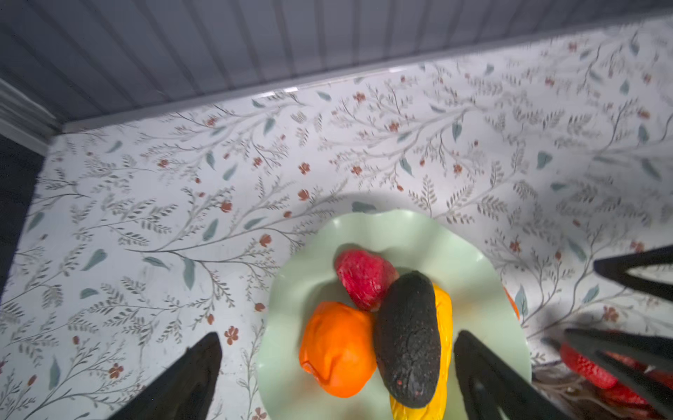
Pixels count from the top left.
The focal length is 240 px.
does the tool need to go right to center on the red strawberry near (368, 274)
Answer yes or no.

yes

How far forward, along the gripper's axis, is the red strawberry near (368, 274) from the tips of the jaws? (in m) Tell me briefly.

About 0.114 metres.

I need the approach-axis distance from the fingertips to the fruit bowl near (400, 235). (in m) Tell me briefly.

Approximately 0.146 metres.

